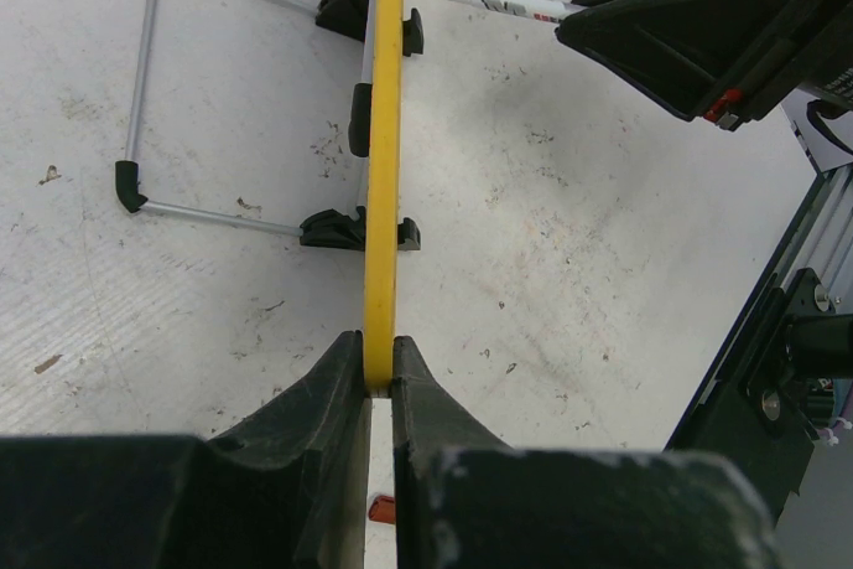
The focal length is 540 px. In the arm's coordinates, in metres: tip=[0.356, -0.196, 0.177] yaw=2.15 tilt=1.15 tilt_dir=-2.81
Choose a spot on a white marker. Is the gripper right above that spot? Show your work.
White marker: at (537, 11)
Spot straight below the gripper: (245, 367)
Offset right in the image ≈ 0.110 m
Offset up in the image ≈ 0.180 m
Image right, in the arm's axes = (cos(yaw), sin(yaw)) = (cos(2.15), sin(2.15)) = (-0.547, 0.837)
Image up, in the arm's axes = (-sin(yaw), cos(yaw)) = (-0.837, -0.547)
Move = offset right × image right + offset up × image up = 0.110 × (-0.547, 0.837) + 0.180 × (-0.837, -0.547) = (-0.211, -0.006) m
New position = tip + move = (0.356, -0.196) + (-0.211, -0.006) = (0.145, -0.202) m
Distance to move = √((-0.211)² + (-0.006)²) = 0.211 m
Lined up (within 0.02 m)? 0.211 ≥ 0.02, so no
